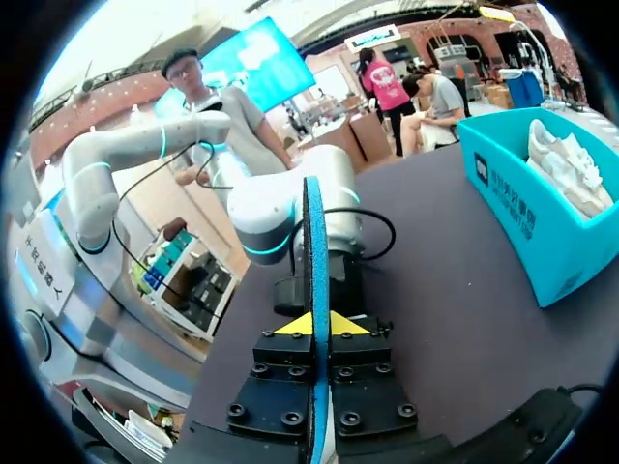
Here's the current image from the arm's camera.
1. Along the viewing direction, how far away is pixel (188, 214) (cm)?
Roughly 240.8 cm.
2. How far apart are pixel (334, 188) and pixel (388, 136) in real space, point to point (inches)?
About 132.0 in apart.
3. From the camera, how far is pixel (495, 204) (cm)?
26.1 cm, roughly.
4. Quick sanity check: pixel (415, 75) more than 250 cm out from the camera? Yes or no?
No.
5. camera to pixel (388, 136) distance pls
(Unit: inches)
118.0 in from the camera.
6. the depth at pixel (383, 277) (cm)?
Around 32.9 cm.
